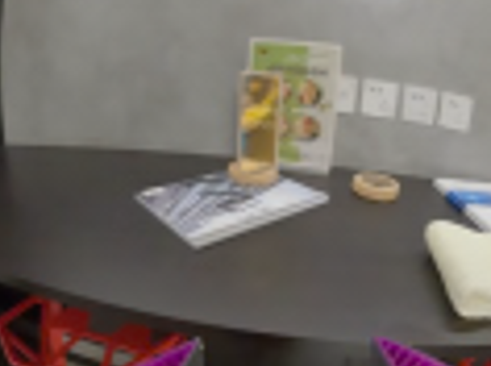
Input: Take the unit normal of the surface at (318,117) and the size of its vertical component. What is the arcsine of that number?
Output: 1 deg
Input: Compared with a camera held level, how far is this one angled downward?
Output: 21 deg
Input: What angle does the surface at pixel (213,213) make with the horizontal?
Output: 1 deg
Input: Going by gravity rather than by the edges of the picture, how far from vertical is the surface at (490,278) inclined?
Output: 71 deg
